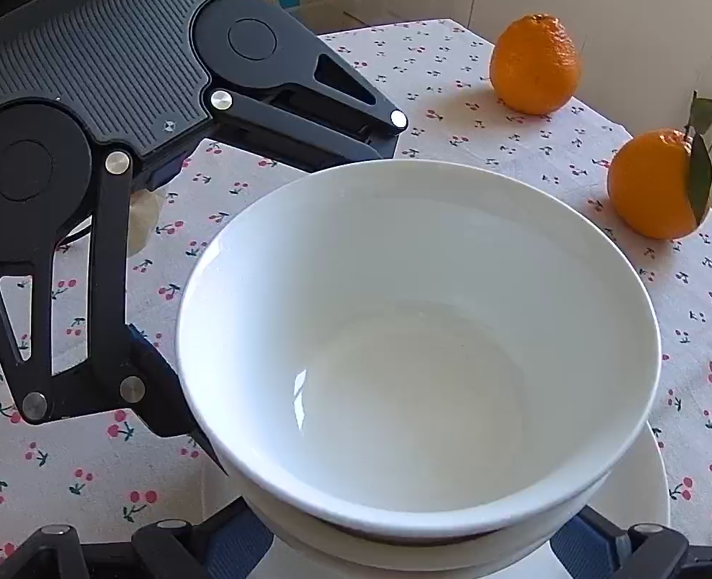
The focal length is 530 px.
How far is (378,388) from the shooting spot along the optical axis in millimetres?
141

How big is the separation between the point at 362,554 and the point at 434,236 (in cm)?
9.1

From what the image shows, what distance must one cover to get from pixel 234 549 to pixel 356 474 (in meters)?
0.037

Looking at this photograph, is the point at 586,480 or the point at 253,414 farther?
the point at 253,414

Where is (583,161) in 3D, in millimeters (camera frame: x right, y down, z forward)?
(186, -112, 411)

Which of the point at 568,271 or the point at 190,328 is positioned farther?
the point at 568,271

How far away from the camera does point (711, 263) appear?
34.5 centimetres

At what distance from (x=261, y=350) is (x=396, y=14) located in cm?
172.0

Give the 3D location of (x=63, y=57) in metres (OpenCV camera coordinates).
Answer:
(-0.088, -0.072, 0.133)

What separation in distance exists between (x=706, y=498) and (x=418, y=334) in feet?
0.670

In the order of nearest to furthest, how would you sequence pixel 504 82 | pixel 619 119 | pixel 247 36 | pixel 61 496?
pixel 247 36, pixel 61 496, pixel 504 82, pixel 619 119

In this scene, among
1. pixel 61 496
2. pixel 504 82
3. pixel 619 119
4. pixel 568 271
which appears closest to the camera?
pixel 568 271

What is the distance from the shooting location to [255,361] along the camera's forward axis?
127mm

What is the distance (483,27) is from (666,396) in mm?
1292

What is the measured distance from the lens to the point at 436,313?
6.02 inches

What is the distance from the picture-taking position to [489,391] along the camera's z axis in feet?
0.452

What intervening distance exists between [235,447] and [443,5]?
1.570 meters

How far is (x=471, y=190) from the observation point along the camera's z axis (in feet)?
0.474

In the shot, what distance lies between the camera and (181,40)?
154mm

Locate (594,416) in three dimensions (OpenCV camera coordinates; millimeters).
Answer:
(53, 27, 108)

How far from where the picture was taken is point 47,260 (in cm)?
12.5

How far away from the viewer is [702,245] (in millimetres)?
359

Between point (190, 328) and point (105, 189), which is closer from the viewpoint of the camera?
point (190, 328)
